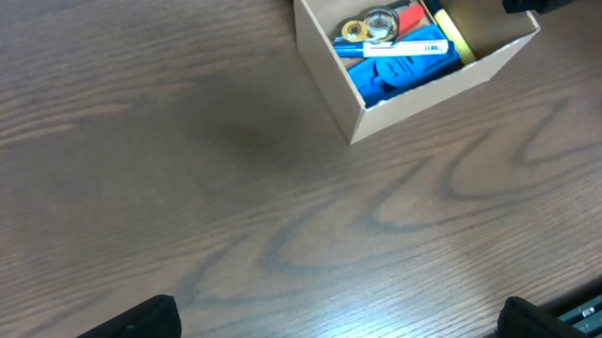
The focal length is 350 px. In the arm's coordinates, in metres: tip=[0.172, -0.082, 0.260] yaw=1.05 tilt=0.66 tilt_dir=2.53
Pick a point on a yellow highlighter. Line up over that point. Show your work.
Yellow highlighter: at (450, 27)
Going straight down, the gripper lands at: (314, 276)
Gap right in the image ≈ 0.151 m
Gap up in the image ≈ 0.284 m
Image right, in the arm's axes = (cos(yaw), sin(yaw)) = (cos(1.05), sin(1.05)) = (0.498, 0.867)
Image up, in the arm's axes = (-sin(yaw), cos(yaw)) = (-0.867, 0.498)
Move = gap right × image right + gap up × image up = 0.151 × (0.498, 0.867) + 0.284 × (-0.867, 0.498) = (-0.171, 0.272) m
Target = tip + move = (0.172, -0.082) + (-0.171, 0.272) = (0.001, 0.190) m
Distance to move = √((-0.171)² + 0.272²) = 0.321 m
Lined up to begin with (within 0.02 m)? 0.321 ≥ 0.02, so no
